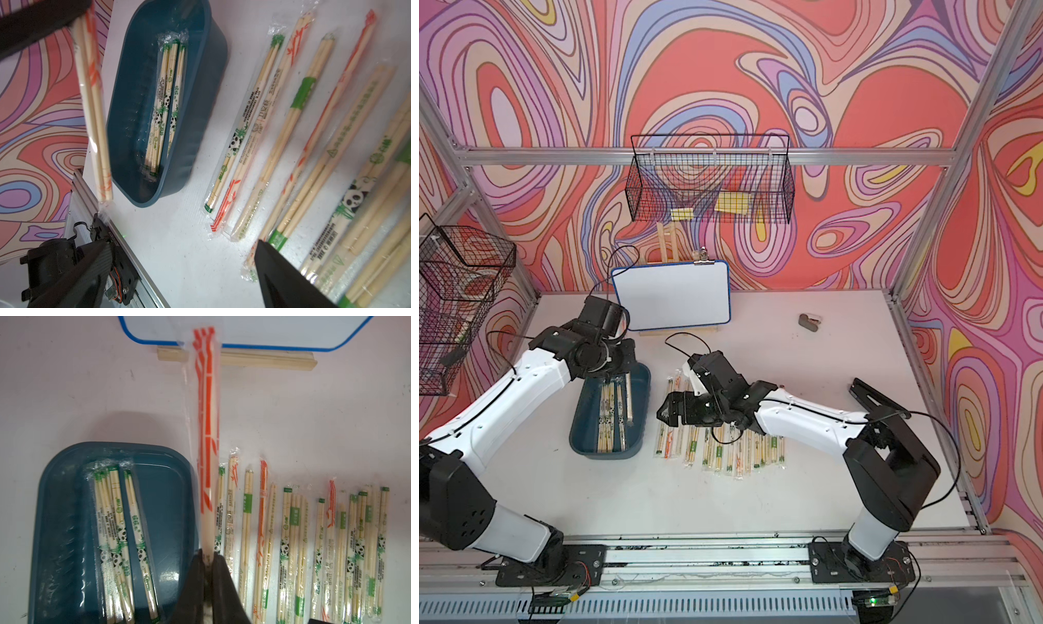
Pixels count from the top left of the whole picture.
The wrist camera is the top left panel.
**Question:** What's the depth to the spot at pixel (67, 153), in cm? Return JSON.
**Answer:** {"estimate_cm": 48.3}

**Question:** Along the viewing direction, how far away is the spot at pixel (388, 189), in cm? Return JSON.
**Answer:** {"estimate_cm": 14.4}

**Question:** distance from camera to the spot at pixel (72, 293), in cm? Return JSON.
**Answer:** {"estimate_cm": 5.5}

